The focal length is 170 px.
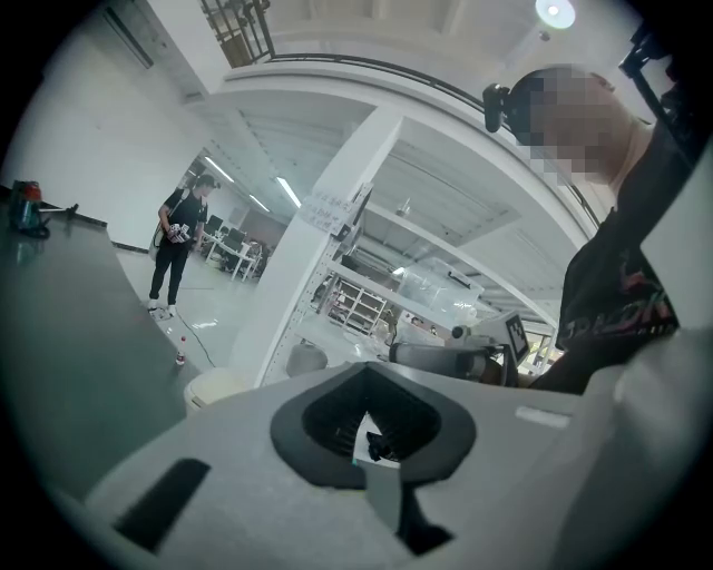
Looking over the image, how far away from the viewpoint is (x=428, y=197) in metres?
2.041

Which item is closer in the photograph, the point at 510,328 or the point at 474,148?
the point at 510,328

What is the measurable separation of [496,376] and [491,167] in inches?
61.20

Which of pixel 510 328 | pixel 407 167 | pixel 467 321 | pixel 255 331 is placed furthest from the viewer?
pixel 407 167

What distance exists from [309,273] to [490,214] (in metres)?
2.168

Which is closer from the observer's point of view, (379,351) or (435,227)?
(379,351)

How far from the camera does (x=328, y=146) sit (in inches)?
74.64

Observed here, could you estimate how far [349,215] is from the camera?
877 millimetres

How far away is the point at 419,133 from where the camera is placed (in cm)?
101.1

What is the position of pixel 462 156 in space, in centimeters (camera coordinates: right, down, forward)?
(81.2, -100.0, 102.1)

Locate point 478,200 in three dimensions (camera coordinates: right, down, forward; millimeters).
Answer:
(1379, -954, 1613)

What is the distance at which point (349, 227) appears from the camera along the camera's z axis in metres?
0.929

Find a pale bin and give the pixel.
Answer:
[215, 387]

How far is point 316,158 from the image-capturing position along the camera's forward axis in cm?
224.0

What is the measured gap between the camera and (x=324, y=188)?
87.7cm

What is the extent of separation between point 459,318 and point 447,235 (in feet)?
7.114

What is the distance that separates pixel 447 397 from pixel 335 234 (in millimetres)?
876

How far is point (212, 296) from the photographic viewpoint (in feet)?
8.483
